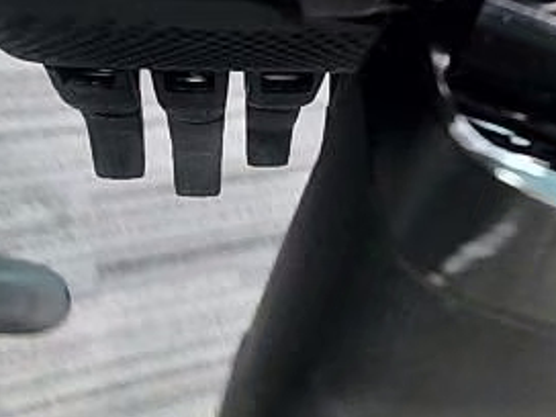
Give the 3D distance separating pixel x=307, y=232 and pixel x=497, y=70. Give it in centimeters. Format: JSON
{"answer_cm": 3.6}
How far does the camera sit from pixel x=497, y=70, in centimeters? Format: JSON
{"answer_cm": 6.9}
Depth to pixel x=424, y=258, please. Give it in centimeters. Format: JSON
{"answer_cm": 7.5}
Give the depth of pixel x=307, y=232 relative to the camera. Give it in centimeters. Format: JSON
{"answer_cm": 9.2}
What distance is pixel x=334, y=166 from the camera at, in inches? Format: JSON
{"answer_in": 3.4}
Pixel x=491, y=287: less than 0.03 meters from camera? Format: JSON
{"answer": false}
